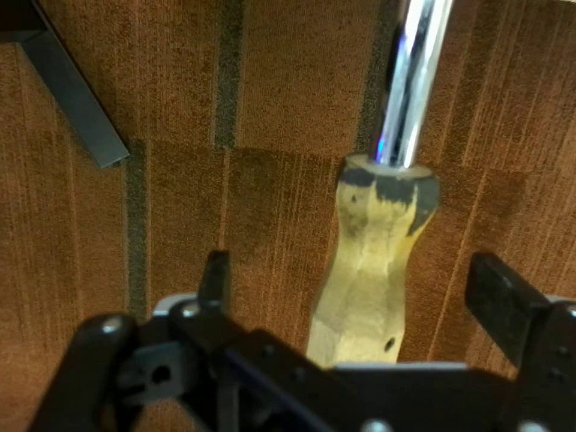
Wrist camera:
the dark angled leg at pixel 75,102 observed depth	821 mm
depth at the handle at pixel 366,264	144 mm
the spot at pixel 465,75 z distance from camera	869 mm
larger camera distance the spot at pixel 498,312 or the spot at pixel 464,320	the spot at pixel 464,320
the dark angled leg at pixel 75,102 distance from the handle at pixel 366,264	836 mm
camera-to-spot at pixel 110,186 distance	946 mm
